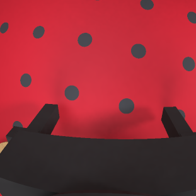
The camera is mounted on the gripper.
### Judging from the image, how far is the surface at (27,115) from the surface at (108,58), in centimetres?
~11 cm

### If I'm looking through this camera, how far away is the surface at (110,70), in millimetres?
~153 mm

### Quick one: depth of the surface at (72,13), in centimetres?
~15 cm

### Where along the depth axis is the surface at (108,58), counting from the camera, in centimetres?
~15 cm

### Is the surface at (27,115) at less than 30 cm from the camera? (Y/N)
Y

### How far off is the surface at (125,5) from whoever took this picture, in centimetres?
~15 cm

